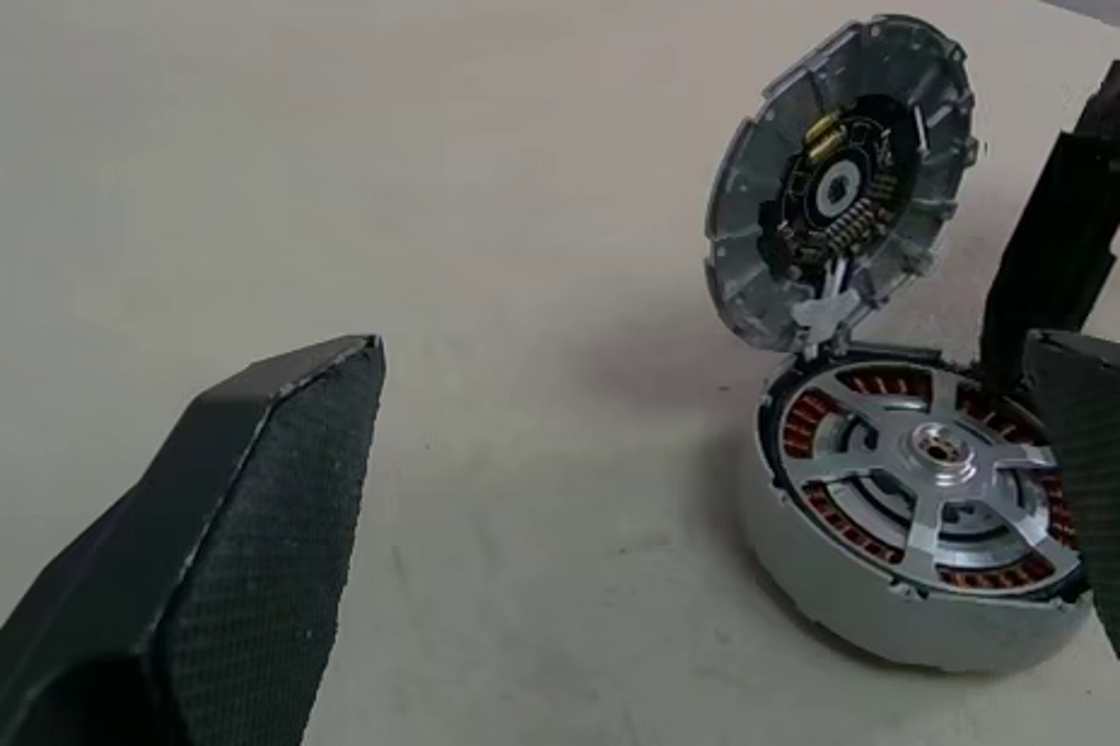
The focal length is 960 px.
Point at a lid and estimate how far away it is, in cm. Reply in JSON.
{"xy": [836, 184], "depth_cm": 23.6}
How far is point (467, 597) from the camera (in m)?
0.23
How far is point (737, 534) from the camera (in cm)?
25.3
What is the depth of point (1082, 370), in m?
0.09
